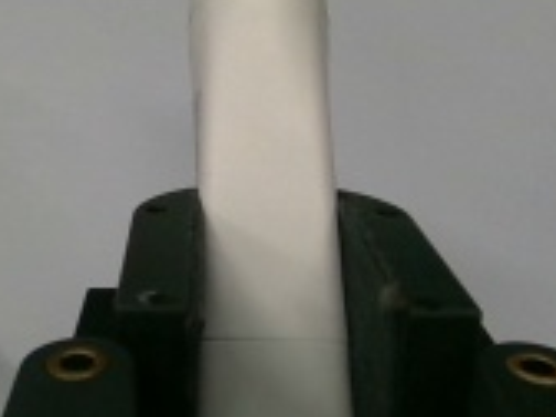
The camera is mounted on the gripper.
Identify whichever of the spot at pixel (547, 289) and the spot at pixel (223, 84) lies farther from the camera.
spot at pixel (547, 289)

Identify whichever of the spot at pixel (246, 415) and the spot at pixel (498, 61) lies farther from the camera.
spot at pixel (498, 61)

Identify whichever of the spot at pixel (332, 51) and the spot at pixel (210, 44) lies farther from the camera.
spot at pixel (332, 51)

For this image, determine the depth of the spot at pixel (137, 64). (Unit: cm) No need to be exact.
25

